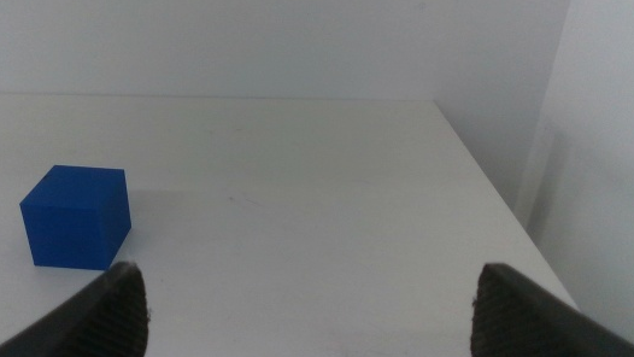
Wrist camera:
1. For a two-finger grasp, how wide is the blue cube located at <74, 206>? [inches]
2.9
